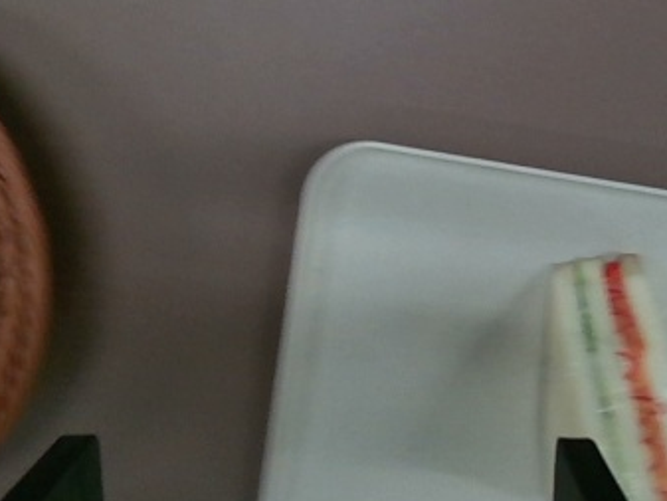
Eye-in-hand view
- Which one is less deep in the scene, the point at (115,379) or the sandwich at (622,379)?
- the sandwich at (622,379)
- Less than 0.62 m from the camera: is that where the point at (390,402) is? Reply YES or NO.
- YES
- What's the distance from my viewpoint to the cream tray at (406,309)? [metres]
- around 0.427 m
